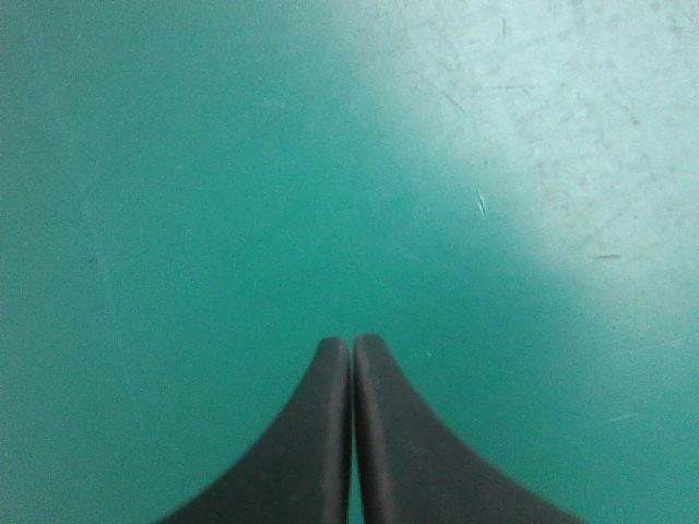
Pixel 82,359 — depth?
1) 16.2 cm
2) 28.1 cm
2) 28.1 cm
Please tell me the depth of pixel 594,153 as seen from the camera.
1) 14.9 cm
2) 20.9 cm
2) 20.9 cm
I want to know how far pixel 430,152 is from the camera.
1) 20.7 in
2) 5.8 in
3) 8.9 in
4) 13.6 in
3) 8.9 in
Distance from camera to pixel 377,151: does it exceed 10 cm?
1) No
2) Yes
2) Yes
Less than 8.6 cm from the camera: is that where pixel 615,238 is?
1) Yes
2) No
2) No
